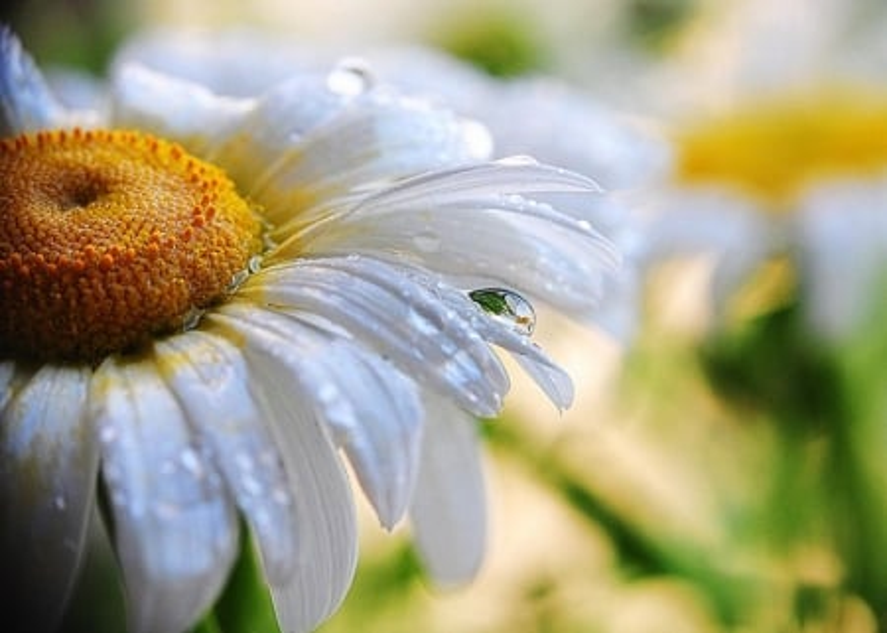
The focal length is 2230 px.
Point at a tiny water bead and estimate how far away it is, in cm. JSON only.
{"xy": [507, 308], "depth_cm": 15.3}
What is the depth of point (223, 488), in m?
0.139
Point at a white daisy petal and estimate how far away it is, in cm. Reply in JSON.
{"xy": [493, 231], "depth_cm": 15.6}
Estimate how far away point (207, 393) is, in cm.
14.5
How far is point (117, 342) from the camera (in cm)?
15.5
